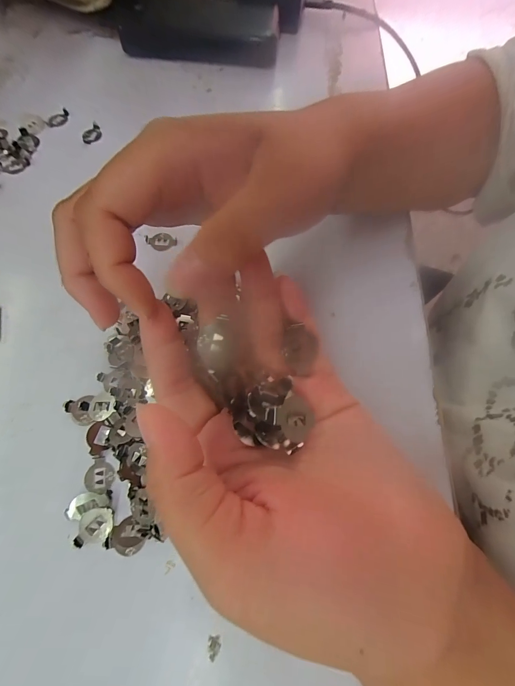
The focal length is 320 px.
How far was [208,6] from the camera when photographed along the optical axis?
32.0 cm

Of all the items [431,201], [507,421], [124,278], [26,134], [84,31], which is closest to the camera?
[124,278]

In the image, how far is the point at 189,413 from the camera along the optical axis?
12.6 cm

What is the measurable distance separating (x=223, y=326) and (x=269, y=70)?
341mm

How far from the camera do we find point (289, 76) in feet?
1.11

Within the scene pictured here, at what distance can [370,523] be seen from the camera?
0.10 m

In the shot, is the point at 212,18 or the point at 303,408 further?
the point at 212,18

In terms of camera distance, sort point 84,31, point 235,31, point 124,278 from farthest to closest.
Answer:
1. point 84,31
2. point 235,31
3. point 124,278

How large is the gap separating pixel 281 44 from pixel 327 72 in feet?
0.21

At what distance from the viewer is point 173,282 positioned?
0.369 ft

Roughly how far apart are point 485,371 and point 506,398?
2.1cm

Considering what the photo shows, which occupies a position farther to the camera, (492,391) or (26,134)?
(26,134)

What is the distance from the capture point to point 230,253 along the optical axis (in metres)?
0.11

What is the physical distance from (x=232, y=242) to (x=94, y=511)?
0.16 metres

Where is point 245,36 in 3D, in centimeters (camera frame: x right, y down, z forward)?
(-1.1, -29.3, 30.7)

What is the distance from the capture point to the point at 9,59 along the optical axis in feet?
1.02

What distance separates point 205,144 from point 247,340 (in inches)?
2.89

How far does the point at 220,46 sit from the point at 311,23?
132mm

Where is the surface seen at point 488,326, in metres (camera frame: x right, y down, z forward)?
(0.155, -0.011, 0.216)

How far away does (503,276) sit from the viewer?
20.9cm

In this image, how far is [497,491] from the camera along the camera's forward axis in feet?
0.55

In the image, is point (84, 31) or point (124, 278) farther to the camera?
point (84, 31)

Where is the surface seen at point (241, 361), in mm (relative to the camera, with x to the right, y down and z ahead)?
(-7, 7, 131)
